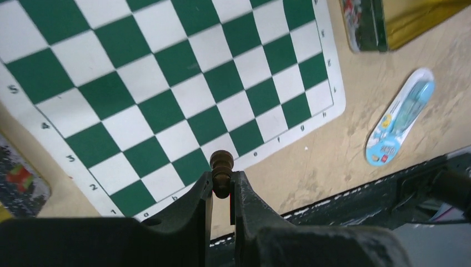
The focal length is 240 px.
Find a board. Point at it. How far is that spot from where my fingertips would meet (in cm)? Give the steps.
Where the fingertips would meet: pixel (226, 176), depth ≈ 14.8 cm
Board: pixel (148, 83), depth ≈ 23.5 cm
Forward = object depth - fingertip depth = 23.5 - 14.8 = 8.7 cm
Right of the fingertips ≈ -8.2 cm
Down from the fingertips ≈ -7.7 cm
Straight-line distance = sqrt(forward^2 + right^2 + down^2) = sqrt(8.7^2 + (-8.2)^2 + (-7.7)^2) = 14.2 cm
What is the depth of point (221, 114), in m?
0.273
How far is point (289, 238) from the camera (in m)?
0.033
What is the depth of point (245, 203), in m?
0.095
